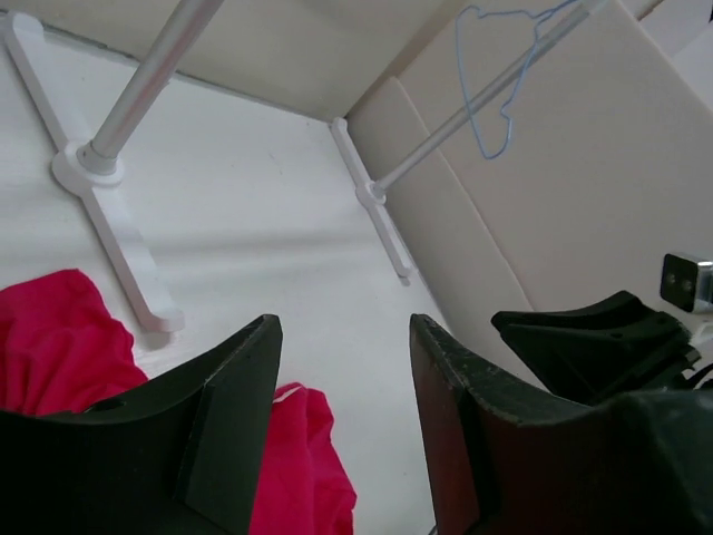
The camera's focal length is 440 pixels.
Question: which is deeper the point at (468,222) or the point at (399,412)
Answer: the point at (468,222)

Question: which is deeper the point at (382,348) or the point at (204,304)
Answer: the point at (382,348)

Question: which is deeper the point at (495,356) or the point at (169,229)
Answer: the point at (495,356)

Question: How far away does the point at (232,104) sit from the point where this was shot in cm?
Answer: 69.2 centimetres

